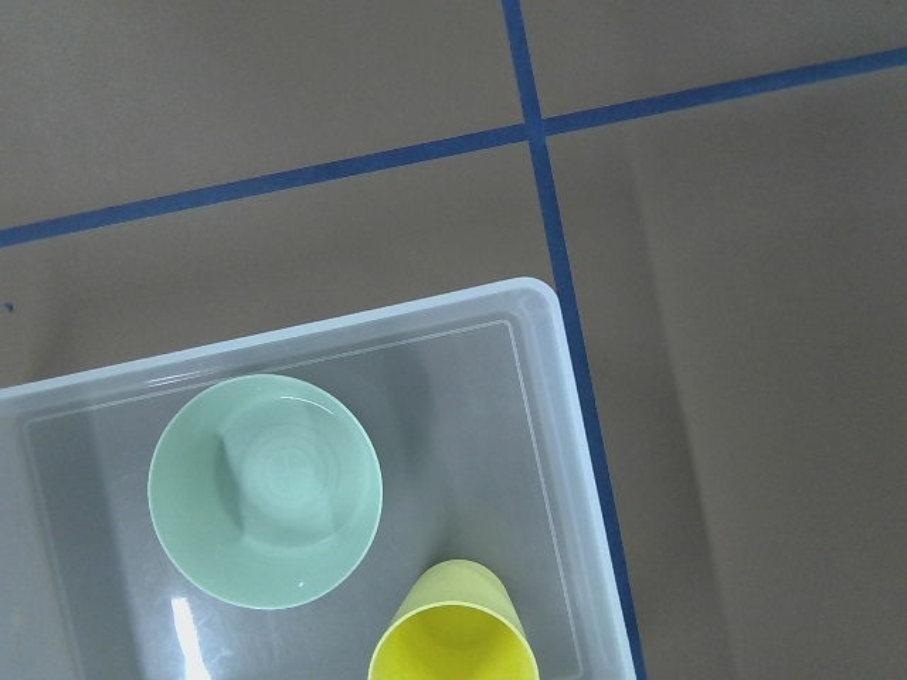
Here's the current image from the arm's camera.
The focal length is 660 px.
Width across the pale mint-green bowl, please. [centimeters] Format: JSON
=> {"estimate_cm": 12.0}
Tell me the distance between the camera and the cup @ (455, 629). [centimeters] Format: JSON
=> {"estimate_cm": 36.1}
